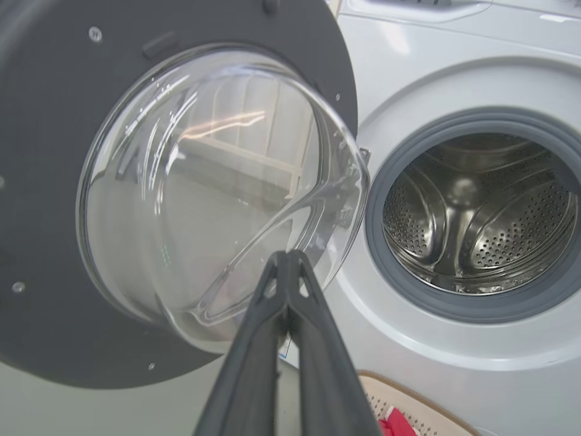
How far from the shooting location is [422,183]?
76.3 cm

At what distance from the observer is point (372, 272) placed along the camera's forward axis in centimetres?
57.3

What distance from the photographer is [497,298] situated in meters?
0.505

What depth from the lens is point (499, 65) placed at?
0.390 m

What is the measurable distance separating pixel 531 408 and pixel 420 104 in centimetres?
54.2

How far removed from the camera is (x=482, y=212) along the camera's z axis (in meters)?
0.736

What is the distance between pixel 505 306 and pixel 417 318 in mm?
143

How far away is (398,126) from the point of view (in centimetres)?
47.2

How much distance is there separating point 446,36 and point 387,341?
20.77 inches

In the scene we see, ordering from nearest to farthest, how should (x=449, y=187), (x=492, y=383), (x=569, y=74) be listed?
(x=569, y=74) < (x=492, y=383) < (x=449, y=187)

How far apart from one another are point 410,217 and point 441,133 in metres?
0.377

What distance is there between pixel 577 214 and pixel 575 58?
214 millimetres

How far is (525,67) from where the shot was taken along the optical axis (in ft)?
1.244

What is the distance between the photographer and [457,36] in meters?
0.390

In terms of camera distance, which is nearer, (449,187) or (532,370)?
(532,370)

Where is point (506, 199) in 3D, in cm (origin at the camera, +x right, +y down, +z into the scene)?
(51.5, -4.4, 70.1)

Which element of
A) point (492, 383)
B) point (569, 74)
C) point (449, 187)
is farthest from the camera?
point (449, 187)

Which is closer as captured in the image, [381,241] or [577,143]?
[577,143]

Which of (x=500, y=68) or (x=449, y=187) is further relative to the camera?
(x=449, y=187)

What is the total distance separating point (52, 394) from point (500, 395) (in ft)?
2.726

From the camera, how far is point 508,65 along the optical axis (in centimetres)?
38.6

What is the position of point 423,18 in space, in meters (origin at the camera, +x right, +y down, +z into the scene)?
(0.187, -0.280, 0.402)

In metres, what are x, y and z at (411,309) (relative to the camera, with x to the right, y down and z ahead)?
(0.228, 0.173, 0.563)
